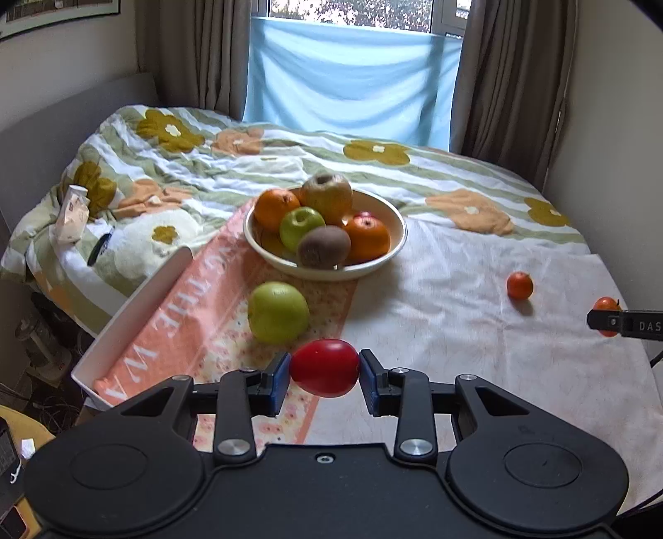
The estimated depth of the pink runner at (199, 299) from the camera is 30 centimeters.
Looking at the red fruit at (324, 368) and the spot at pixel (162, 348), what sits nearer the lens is the red fruit at (324, 368).
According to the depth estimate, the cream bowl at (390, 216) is 40 centimeters from the camera.
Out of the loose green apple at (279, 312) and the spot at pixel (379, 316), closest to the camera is the loose green apple at (279, 312).
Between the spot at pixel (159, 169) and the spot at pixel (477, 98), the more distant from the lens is the spot at pixel (477, 98).
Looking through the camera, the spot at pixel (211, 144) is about 115 centimeters away.
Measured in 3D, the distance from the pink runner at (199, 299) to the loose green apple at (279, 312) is 11 centimeters.
